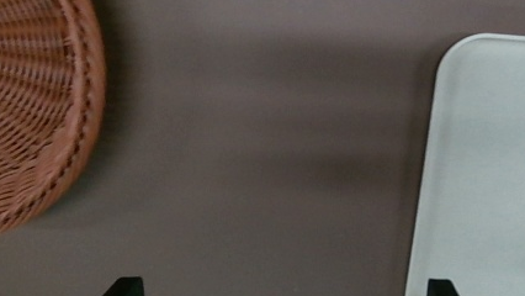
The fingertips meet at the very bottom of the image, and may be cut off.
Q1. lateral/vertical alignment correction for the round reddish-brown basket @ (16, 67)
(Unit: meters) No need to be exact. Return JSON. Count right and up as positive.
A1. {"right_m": -0.22, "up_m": 0.07}

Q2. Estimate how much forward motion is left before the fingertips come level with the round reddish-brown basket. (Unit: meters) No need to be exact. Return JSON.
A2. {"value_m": 0.21}

